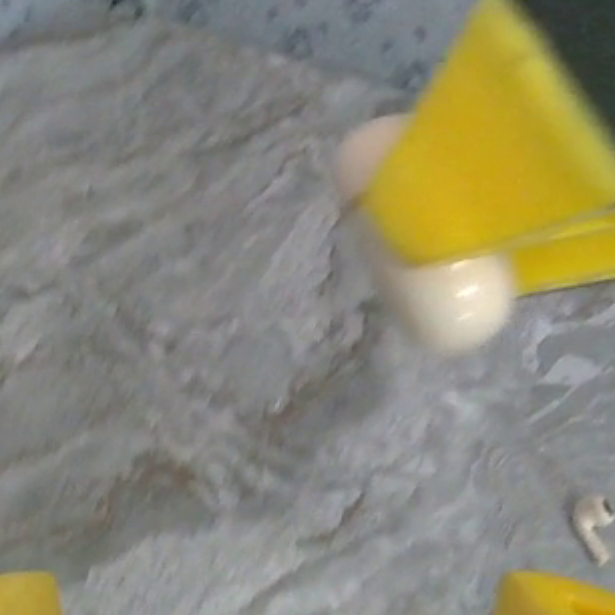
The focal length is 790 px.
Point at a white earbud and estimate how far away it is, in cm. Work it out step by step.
Location: (591, 511)
Opposite edges: (592, 495), (592, 561)
Size in pixels = 561 - 495 = 66 px
Actual size: about 3.1 cm
Distance = focal length * actual size / size in pixels = 790 * 3.1 / 66 = 37.1 cm
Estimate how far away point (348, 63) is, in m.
0.715
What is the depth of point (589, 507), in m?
0.358
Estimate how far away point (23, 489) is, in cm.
35.5
